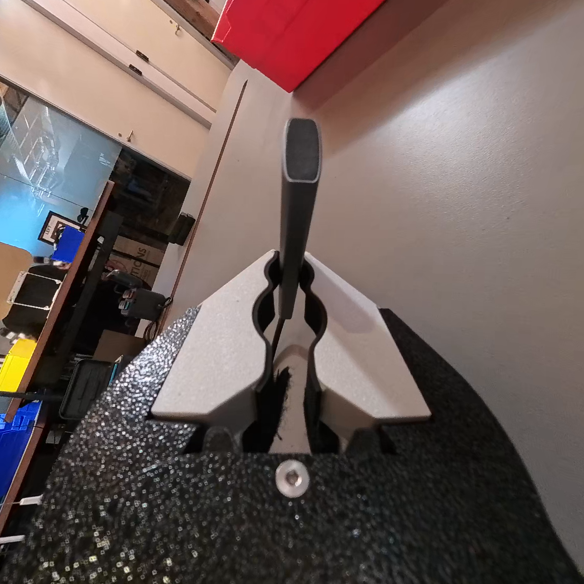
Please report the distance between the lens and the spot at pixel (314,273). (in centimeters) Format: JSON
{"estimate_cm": 11.4}
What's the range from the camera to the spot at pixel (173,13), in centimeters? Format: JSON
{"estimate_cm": 381.3}
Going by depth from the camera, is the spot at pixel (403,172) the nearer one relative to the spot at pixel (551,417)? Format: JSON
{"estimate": false}
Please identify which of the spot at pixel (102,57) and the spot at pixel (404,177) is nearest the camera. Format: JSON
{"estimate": "spot at pixel (404,177)"}
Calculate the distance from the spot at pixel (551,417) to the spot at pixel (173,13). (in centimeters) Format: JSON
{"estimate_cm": 571.7}
